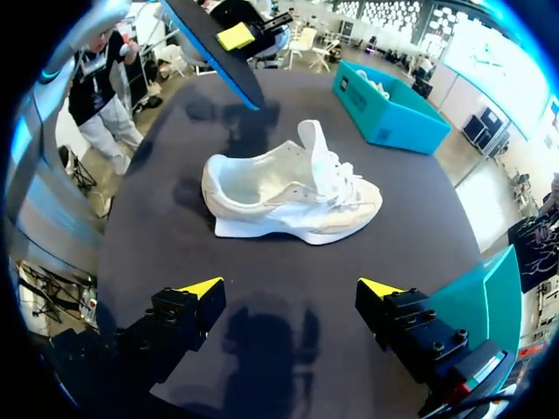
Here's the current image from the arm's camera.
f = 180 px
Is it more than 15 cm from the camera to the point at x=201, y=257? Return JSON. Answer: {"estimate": true}
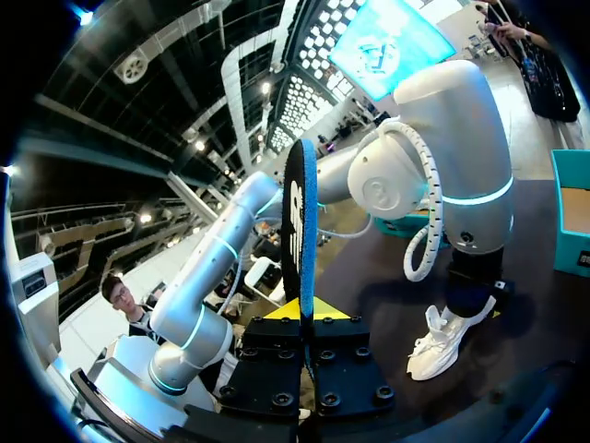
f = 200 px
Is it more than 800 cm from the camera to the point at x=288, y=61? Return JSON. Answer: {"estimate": false}
